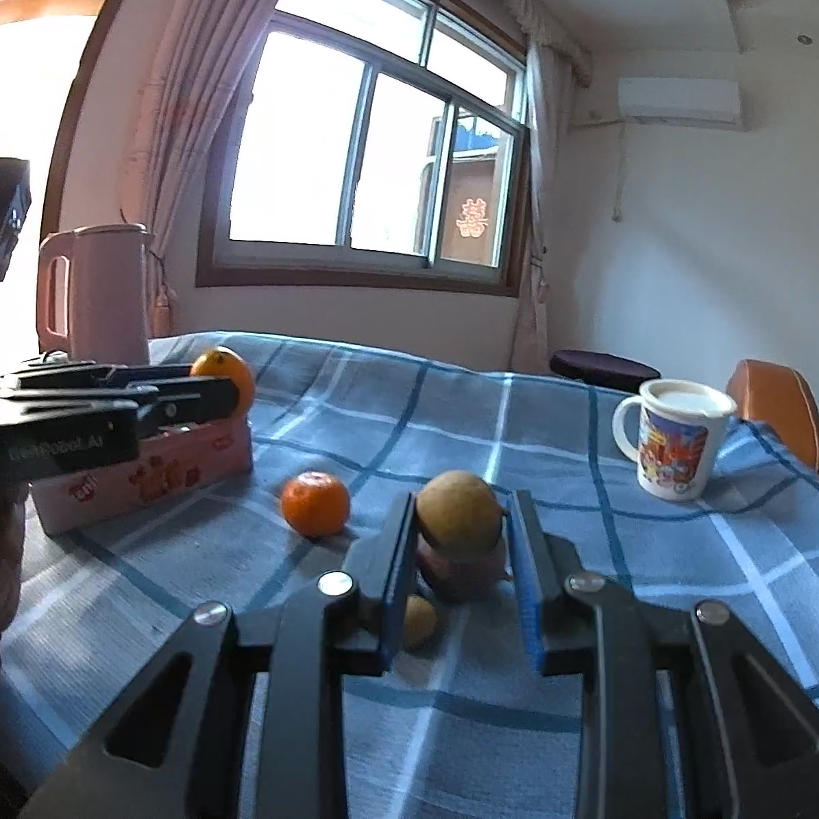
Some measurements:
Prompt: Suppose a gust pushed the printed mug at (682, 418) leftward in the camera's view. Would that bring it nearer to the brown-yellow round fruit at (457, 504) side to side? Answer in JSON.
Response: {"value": "yes"}

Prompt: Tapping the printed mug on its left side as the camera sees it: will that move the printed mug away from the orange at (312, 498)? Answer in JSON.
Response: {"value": "yes"}

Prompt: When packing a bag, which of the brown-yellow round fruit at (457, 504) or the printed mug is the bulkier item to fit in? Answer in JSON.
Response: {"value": "the printed mug"}

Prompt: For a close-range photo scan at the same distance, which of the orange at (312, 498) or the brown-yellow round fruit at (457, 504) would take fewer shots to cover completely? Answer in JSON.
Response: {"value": "the brown-yellow round fruit"}

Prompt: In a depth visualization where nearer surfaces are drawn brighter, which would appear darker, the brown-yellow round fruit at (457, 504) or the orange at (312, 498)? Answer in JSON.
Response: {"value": "the orange"}

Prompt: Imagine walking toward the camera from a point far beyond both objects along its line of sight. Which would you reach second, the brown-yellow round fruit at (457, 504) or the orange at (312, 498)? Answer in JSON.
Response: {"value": "the brown-yellow round fruit"}

